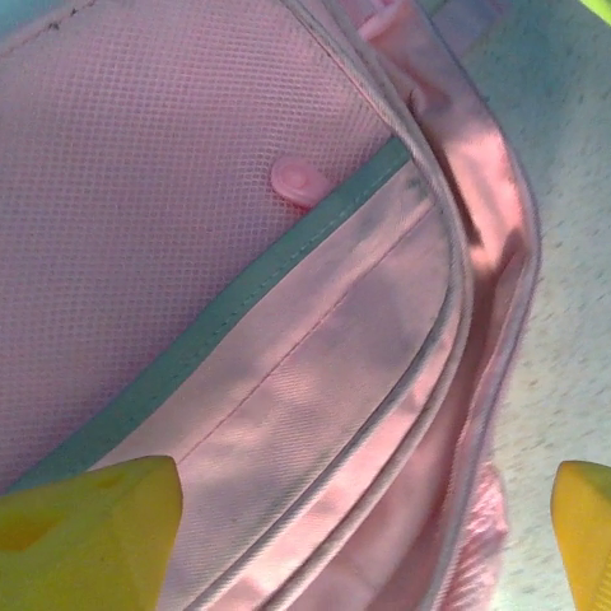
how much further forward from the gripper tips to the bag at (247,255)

6.8 centimeters

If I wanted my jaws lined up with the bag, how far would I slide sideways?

left by 3.5 centimeters

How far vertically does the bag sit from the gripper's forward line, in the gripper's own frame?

up by 2.0 centimeters

